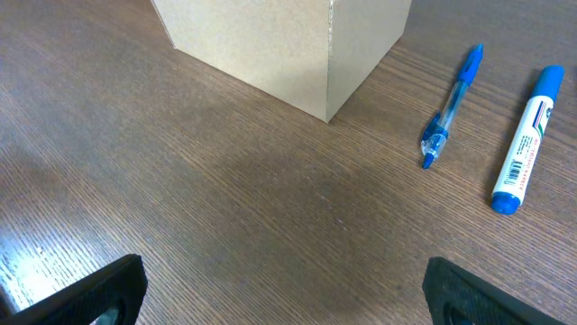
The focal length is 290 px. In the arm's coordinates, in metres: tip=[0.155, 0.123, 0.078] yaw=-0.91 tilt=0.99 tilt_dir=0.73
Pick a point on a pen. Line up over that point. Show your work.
Pen: pixel (435, 134)
Spot straight below the gripper: (301, 302)
Gap right in the image ≈ 0.101 m
Gap up in the image ≈ 0.110 m
Image right, in the arm's axes = (cos(yaw), sin(yaw)) = (cos(-0.91), sin(-0.91)) = (0.614, -0.790)
Image up, in the arm's axes = (-sin(yaw), cos(yaw)) = (0.790, 0.614)
Move = gap right × image right + gap up × image up = 0.101 × (0.614, -0.790) + 0.110 × (0.790, 0.614) = (0.149, -0.012) m
New position = tip + move = (0.155, 0.123) + (0.149, -0.012) = (0.304, 0.111) m
Length of the move = √(0.149² + (-0.012)²) = 0.149 m
Lined up before moving (within 0.02 m)? 0.149 ≥ 0.02, so no
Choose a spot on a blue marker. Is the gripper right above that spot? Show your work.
Blue marker: pixel (509, 190)
Spot straight below the gripper: (301, 302)
Gap right in the image ≈ 0.130 m
Gap up in the image ≈ 0.060 m
Image right, in the arm's axes = (cos(yaw), sin(yaw)) = (cos(-0.91), sin(-0.91)) = (0.614, -0.790)
Image up, in the arm's axes = (-sin(yaw), cos(yaw)) = (0.790, 0.614)
Move = gap right × image right + gap up × image up = 0.130 × (0.614, -0.790) + 0.060 × (0.790, 0.614) = (0.127, -0.066) m
New position = tip + move = (0.155, 0.123) + (0.127, -0.066) = (0.282, 0.057) m
Length of the move = √(0.127² + (-0.066)²) = 0.143 m
Lined up (within 0.02 m)? 0.143 ≥ 0.02, so no
